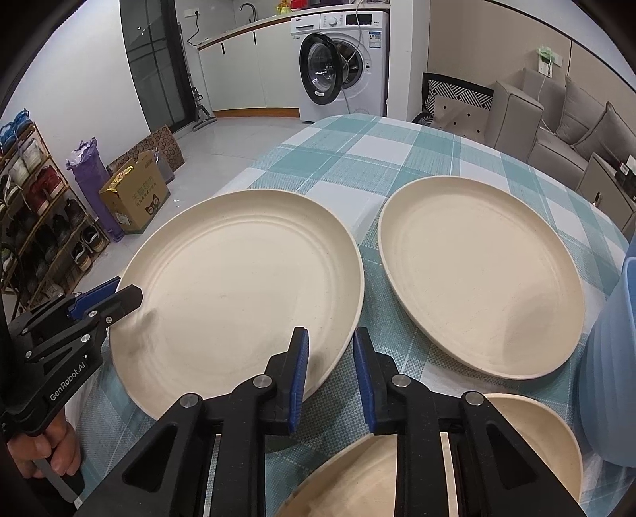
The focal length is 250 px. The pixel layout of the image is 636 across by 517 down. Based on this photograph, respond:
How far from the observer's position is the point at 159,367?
5.16 inches

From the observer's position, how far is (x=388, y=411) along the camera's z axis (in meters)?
0.067

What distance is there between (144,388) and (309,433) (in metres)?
0.110

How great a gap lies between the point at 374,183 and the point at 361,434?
23.1 centimetres

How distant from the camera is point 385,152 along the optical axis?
11.47 inches

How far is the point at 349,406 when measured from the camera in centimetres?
12.6

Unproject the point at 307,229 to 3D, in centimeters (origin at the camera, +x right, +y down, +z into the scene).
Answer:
(-1.7, -3.7, 19.1)

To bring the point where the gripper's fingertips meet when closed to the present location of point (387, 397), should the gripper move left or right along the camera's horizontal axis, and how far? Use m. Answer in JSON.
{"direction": "right", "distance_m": 0.019}

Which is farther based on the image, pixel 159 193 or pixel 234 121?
pixel 234 121

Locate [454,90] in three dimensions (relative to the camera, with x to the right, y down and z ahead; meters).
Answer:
(0.915, -1.348, 1.215)

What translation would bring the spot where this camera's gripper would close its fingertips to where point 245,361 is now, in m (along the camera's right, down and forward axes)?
(-0.053, 0.018, 0.011)

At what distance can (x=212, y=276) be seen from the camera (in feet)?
0.590

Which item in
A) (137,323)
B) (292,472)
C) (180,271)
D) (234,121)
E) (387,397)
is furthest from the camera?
(234,121)

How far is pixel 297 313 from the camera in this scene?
159mm

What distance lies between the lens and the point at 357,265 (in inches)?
5.98

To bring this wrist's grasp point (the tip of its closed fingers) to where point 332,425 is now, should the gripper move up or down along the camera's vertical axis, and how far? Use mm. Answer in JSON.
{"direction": "down", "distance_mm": 48}

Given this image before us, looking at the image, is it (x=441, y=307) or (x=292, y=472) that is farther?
(x=441, y=307)

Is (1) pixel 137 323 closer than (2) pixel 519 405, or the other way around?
(2) pixel 519 405

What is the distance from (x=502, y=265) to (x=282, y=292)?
18.6 cm

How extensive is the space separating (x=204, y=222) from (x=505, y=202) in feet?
0.997

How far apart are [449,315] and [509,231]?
12.7cm

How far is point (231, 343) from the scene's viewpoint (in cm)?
14.8

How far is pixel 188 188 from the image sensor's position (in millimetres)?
1125

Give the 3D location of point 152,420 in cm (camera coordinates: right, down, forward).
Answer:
(-12.4, 10.2, 11.4)

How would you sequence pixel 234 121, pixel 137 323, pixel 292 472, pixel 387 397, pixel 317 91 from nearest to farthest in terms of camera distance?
pixel 387 397, pixel 292 472, pixel 137 323, pixel 317 91, pixel 234 121

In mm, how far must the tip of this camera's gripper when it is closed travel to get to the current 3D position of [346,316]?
19

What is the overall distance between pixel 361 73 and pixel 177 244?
4.812 ft
